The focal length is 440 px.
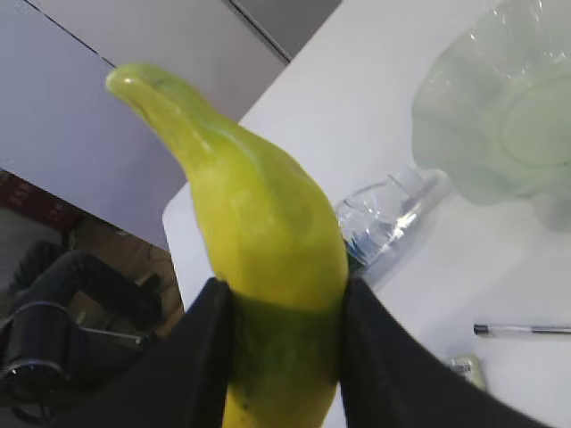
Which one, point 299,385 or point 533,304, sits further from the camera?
point 533,304

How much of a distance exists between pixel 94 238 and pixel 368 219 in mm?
3127

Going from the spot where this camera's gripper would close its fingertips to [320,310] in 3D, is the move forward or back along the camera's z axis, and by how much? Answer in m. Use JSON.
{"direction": "back", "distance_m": 0.019}

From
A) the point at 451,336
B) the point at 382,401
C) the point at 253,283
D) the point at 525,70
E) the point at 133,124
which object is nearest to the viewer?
the point at 382,401

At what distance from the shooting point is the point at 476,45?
420mm

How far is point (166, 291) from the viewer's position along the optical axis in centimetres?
216.1

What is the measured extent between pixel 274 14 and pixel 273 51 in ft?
0.318

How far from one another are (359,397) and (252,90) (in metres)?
1.269

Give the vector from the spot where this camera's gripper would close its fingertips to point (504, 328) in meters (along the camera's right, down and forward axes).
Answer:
(0.163, 0.073, 0.208)

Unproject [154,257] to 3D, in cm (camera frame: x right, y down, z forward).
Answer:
(-72.7, 33.1, 241.3)

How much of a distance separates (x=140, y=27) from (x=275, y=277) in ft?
3.864

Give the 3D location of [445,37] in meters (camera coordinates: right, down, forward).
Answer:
(0.191, -0.192, 0.532)

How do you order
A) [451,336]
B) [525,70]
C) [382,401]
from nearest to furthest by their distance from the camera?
[382,401] < [451,336] < [525,70]

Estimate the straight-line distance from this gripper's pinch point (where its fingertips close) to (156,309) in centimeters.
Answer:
216.8

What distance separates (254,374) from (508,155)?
0.366 metres

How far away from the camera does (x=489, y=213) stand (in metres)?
0.384

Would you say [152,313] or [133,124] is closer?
[133,124]

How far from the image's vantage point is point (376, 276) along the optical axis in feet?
1.417

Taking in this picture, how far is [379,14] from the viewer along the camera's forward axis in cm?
66.0

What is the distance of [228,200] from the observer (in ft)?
0.336

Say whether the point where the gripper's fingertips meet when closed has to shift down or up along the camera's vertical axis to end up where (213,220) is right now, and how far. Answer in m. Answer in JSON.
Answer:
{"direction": "up", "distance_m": 0.020}

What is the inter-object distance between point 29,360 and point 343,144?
423mm

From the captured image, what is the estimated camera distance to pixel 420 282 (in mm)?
396

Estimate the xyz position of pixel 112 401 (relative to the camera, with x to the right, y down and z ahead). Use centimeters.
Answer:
(-2.6, 3.0, 6.6)

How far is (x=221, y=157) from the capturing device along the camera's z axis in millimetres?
104

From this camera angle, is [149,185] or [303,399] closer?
[303,399]

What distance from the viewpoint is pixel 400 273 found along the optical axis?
41.6 cm
